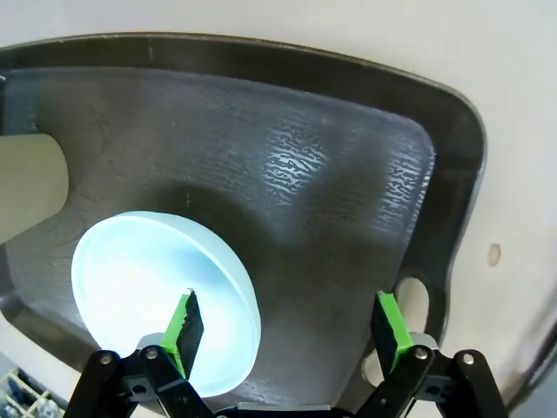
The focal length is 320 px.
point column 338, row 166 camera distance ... 16.7 centimeters
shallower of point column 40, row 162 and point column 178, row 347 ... point column 178, row 347
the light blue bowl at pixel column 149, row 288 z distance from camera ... 18.1 centimeters
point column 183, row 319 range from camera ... 12.9 centimeters
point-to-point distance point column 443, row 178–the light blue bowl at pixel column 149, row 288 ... 18.3 centimeters
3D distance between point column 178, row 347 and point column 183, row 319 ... 1.5 centimeters
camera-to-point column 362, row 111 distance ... 15.7 centimeters
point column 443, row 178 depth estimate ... 15.2 centimeters
